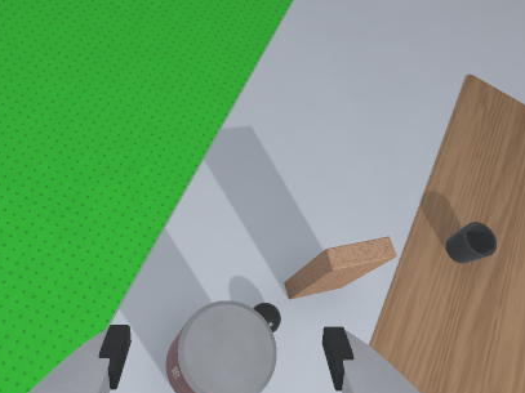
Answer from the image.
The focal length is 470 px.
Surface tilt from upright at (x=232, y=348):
90 degrees
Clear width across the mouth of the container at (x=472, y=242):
3.5 centimetres
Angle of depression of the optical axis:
60 degrees
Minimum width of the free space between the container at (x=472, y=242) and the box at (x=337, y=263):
14.1 centimetres
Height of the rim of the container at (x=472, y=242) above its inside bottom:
2.8 centimetres
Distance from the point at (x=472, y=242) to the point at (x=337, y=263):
25.3 centimetres
